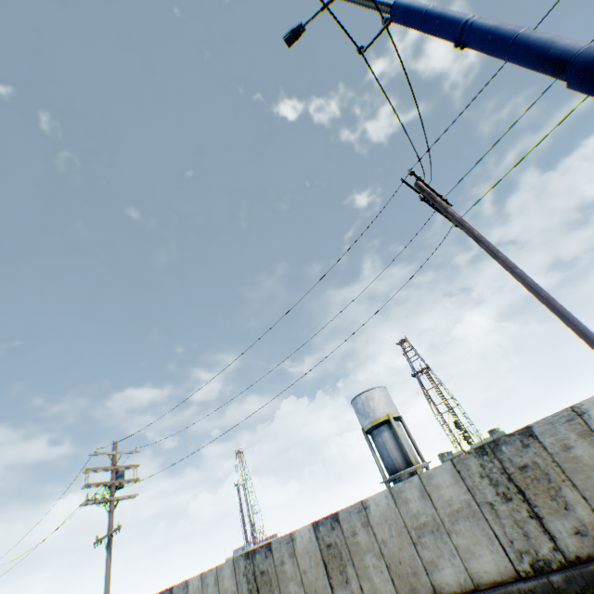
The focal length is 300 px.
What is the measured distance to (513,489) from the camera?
8.45 m

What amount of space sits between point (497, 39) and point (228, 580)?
62.2ft

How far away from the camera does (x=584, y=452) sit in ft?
25.7

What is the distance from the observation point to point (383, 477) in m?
27.1

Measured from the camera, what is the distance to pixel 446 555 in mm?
8883

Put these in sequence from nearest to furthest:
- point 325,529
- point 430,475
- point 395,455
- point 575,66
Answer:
point 575,66
point 430,475
point 325,529
point 395,455

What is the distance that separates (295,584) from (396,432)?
1883 centimetres

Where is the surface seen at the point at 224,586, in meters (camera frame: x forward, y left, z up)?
(13.32, 3.27, -12.97)

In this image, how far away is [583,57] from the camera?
2105 millimetres

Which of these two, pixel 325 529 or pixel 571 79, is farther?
pixel 325 529

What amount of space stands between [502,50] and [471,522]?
444 inches

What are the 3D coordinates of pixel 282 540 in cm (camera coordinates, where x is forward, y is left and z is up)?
(1229, 60, -1008)

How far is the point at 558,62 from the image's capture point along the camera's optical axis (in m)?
2.26

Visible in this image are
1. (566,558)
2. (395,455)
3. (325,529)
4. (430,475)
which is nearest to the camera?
(566,558)

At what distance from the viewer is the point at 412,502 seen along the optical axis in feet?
32.4

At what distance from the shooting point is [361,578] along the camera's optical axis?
10070 millimetres

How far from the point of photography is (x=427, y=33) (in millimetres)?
3393

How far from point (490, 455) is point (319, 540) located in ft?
23.4

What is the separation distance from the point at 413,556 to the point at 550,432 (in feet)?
18.7

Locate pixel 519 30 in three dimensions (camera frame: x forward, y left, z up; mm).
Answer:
(2529, -1893, 2272)

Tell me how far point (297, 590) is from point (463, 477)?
7823 mm

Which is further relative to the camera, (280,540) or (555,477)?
(280,540)
